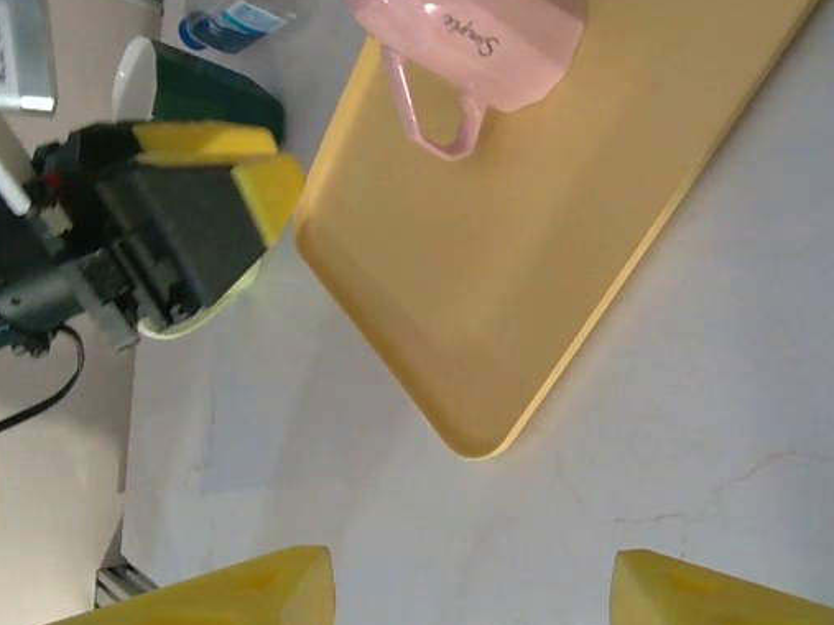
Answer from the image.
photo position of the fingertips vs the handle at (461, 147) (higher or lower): lower
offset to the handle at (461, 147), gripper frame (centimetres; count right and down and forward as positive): (-0.6, -0.7, 31.4)
